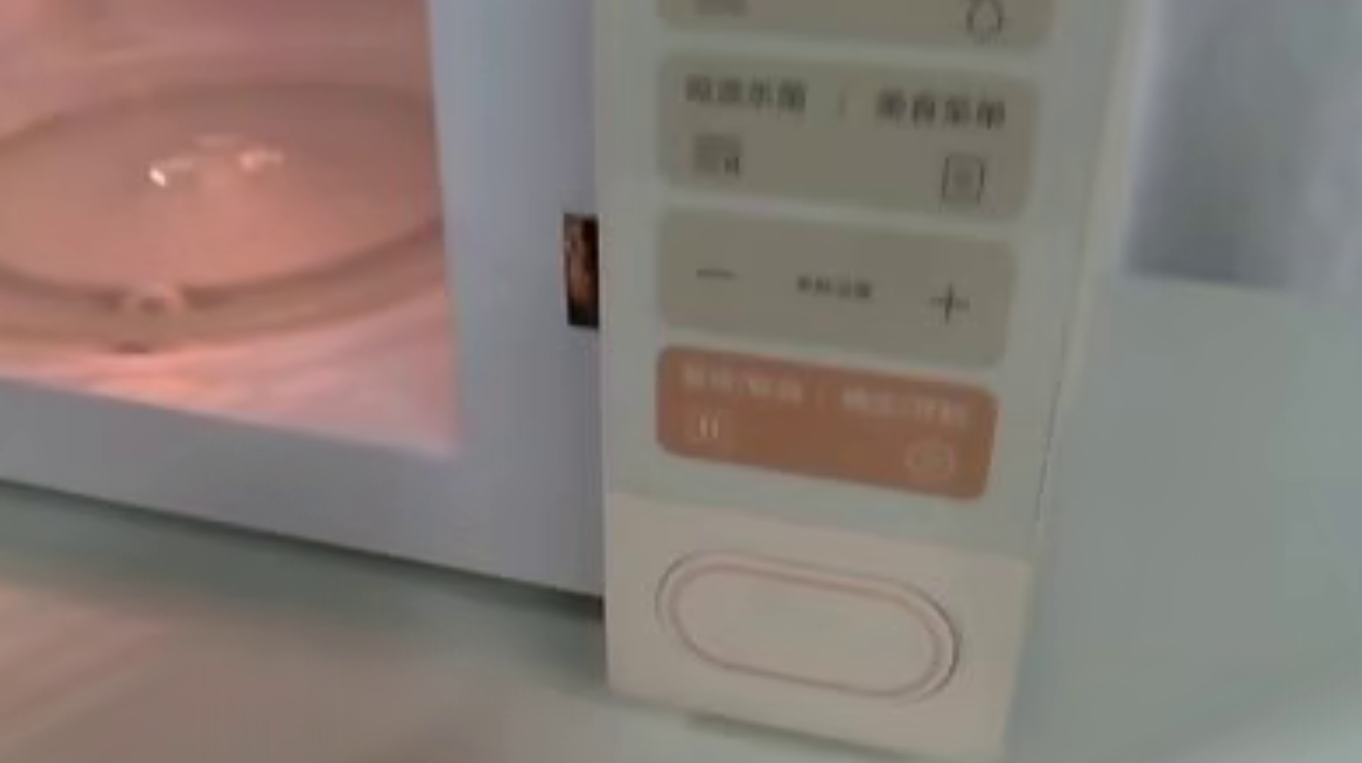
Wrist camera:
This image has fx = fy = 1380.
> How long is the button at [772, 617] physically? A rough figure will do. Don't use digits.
Six centimetres.
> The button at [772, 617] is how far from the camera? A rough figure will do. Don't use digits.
Twenty-seven centimetres.
